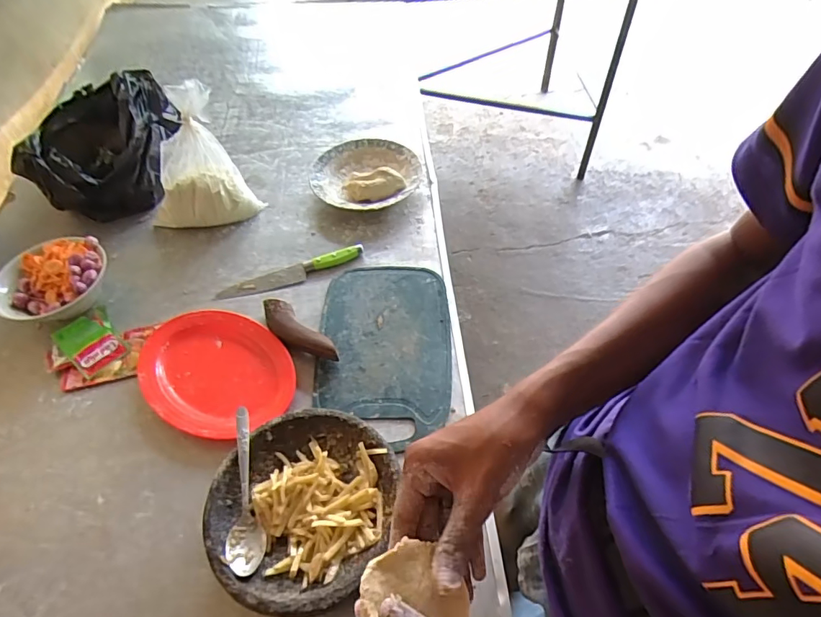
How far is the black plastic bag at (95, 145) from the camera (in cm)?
82.8
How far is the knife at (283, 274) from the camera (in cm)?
76.2
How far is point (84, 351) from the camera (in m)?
0.670
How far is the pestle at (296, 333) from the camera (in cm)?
67.5
